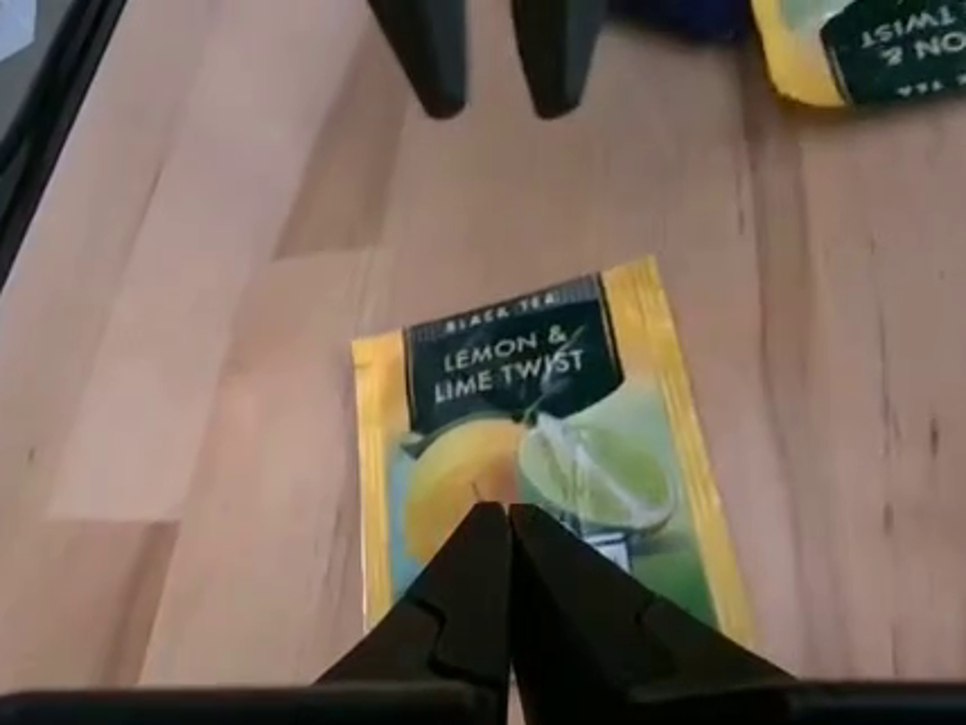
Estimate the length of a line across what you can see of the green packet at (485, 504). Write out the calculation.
True span ≈ 6.6 cm
Edge pixels: (365, 536), (703, 449)
Apparent span = √((703 − 365)² + (536 − 449)²) = 349 px
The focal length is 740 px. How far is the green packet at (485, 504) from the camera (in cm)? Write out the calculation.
Distance = focal length × true span / apparent span = 740 × 6.6 / 349 = 14.0 cm
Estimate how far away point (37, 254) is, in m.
0.232
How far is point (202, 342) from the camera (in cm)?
18.8
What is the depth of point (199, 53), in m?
0.250
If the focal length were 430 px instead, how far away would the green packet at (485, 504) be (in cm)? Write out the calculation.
Distance = focal length × true span / apparent span = 430 × 6.6 / 349 = 8.1 cm
